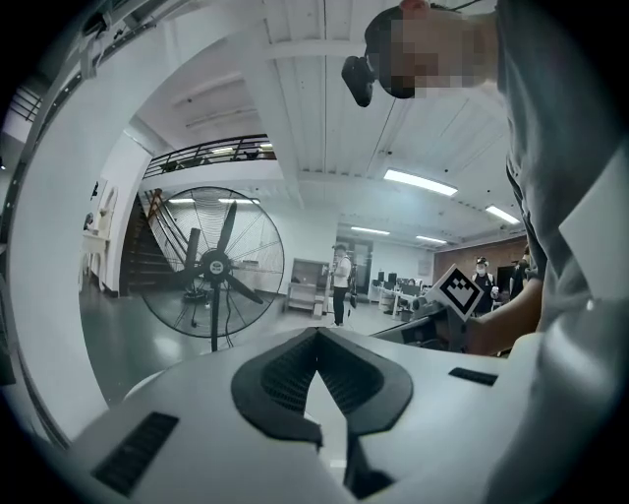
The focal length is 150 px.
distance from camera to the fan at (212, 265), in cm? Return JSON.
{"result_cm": 64.7}

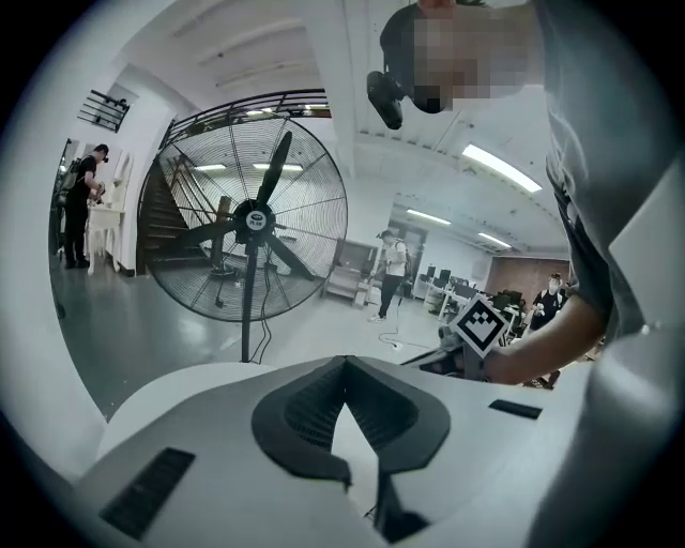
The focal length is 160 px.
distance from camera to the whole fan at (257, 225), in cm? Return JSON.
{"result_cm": 49.0}

